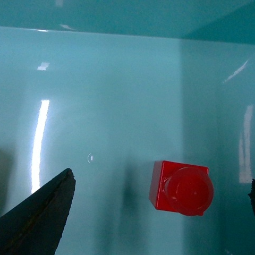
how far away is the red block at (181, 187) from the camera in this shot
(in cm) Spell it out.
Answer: Twelve centimetres
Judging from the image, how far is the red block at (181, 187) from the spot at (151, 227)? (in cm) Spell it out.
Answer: Seven centimetres
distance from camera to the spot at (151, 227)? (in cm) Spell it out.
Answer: Sixteen centimetres
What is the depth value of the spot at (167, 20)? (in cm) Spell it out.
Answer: Seventeen centimetres
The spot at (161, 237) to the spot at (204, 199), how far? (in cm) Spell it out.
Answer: Seven centimetres
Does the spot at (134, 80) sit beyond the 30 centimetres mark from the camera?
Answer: No
